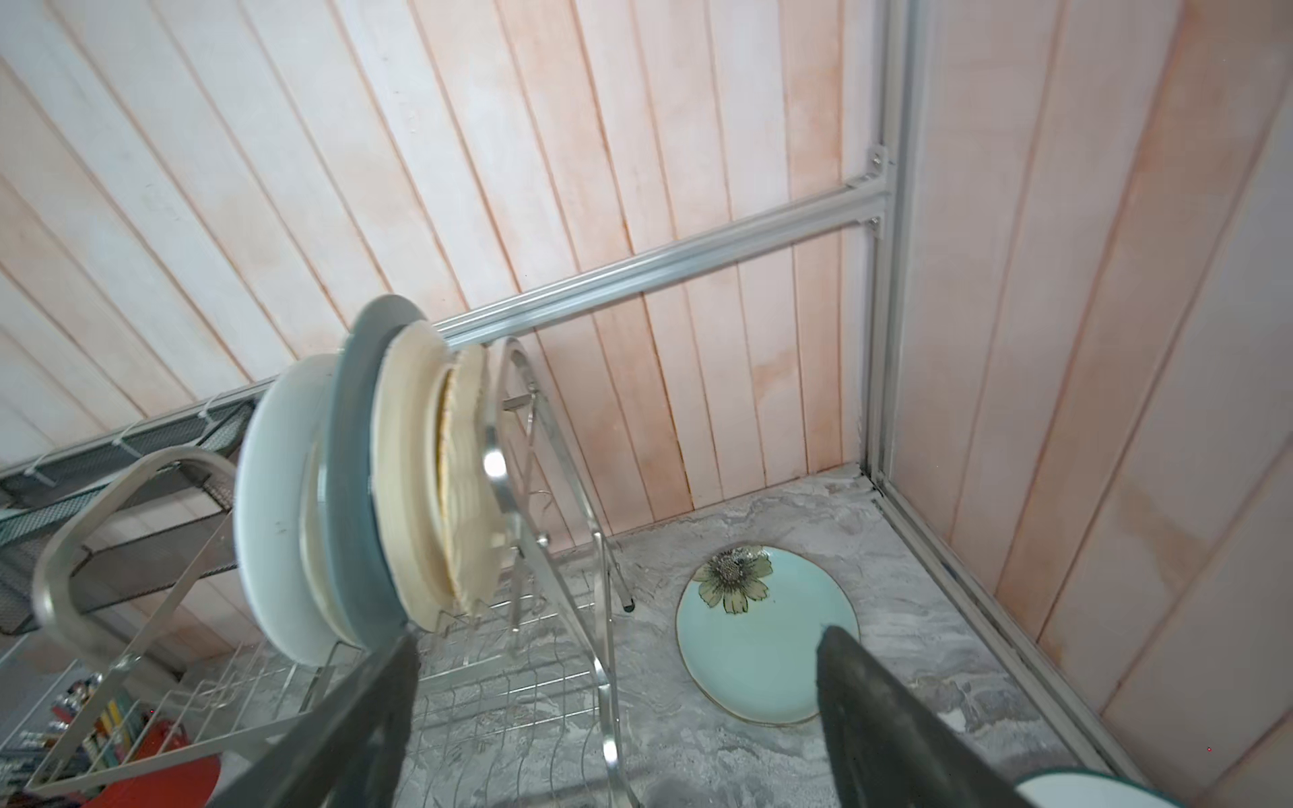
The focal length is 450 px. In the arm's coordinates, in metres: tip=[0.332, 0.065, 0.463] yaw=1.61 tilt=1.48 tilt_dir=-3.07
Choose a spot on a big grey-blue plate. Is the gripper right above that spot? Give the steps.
Big grey-blue plate: at (374, 618)
Where the gripper would land: below the image
Offset right in the image: about -0.156 m
Offset up in the image: about 0.092 m
Image right, in the arm's axes = (cos(yaw), sin(yaw)) = (cos(1.61), sin(1.61)) = (-0.039, 0.999)
Image up, in the arm's axes = (-sin(yaw), cos(yaw)) = (-0.999, -0.039)
Move = offset right * image right + offset up * image up = -0.156 * (-0.039, 0.999) + 0.092 * (-0.999, -0.039) = (-0.086, -0.159) m
Goal = tip + move = (0.332, 0.065) + (-0.086, -0.159) = (0.246, -0.094) m
Length of the move = sqrt((-0.086)^2 + (-0.159)^2) = 0.181 m
Lined up (within 0.02 m)? 0.181 >= 0.02, so no
